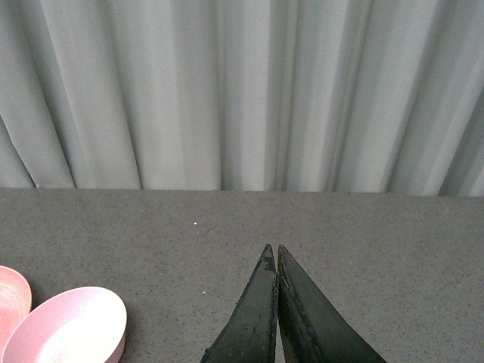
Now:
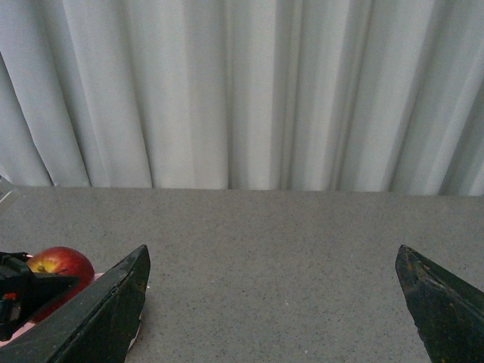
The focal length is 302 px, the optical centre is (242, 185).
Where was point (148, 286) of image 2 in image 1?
[134, 299]
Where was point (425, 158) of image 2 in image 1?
[425, 157]
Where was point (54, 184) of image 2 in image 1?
[36, 186]
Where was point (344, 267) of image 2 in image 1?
[343, 275]
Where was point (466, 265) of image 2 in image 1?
[469, 271]
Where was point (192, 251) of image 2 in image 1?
[182, 259]
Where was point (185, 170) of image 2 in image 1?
[175, 171]
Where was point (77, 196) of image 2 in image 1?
[61, 198]
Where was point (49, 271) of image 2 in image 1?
moved
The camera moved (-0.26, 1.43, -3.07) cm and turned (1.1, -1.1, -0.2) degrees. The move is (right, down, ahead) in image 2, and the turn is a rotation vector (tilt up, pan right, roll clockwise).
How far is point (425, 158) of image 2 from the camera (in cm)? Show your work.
In image 1: (425, 157)
Lens distortion: small
Without the rotation = (425, 157) rotated by (-1.1, 1.1, 0.2) degrees = (433, 163)
Shift in x = 433 - 425 = 8 px, too small to triangulate
Estimated depth ≈ 65.7 cm
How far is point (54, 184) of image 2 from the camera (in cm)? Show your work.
In image 1: (36, 186)
Lens distortion: small
Without the rotation = (36, 186) rotated by (-1.1, 1.1, 0.2) degrees = (44, 191)
Shift in x = 44 - 54 = -10 px
Pixels from centre = 44 - 242 = -198 px
Depth = (focal length × move right - pixels from centre × move ahead) / shift = (302 × (-0.26) - (-198) × (-3.07)) / (-10) = (-78.52 - 607.86) / (-10) = -686.38 / (-10) = 68.6 cm
